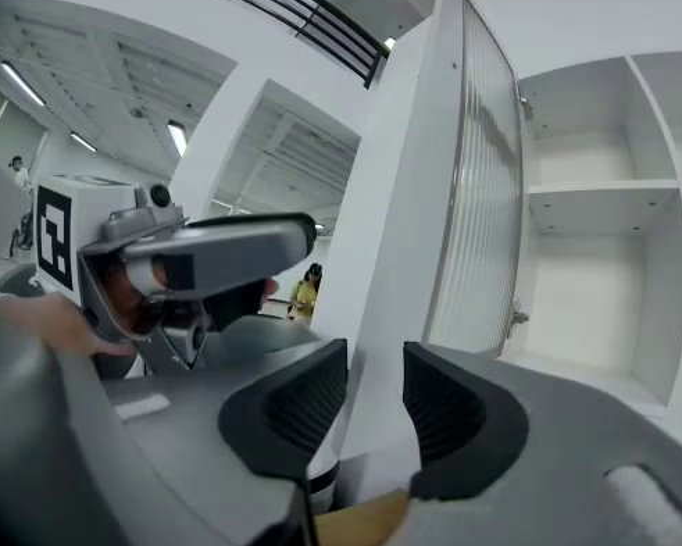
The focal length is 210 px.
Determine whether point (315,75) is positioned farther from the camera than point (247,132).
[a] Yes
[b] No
b
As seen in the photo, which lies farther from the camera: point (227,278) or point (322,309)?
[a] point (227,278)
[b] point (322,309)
b
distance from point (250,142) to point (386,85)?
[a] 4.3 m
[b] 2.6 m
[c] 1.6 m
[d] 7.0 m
c
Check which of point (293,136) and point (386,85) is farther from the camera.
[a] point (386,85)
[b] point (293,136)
b
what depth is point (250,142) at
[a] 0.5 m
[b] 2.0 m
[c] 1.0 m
b
